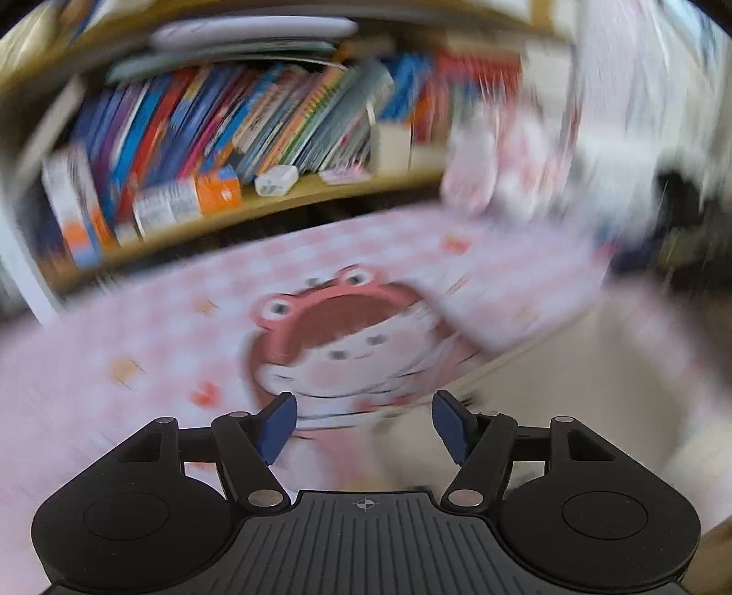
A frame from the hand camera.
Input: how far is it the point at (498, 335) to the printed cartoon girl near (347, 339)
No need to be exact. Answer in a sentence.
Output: They're about 14 cm apart.
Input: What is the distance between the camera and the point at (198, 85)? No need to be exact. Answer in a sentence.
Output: I'd estimate 33 cm.
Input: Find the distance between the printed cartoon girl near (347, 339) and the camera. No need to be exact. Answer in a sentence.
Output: Its depth is about 30 cm.
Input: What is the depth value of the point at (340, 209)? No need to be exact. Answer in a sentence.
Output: The depth is 49 cm.
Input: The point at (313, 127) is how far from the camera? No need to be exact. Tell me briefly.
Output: Maybe 44 cm.
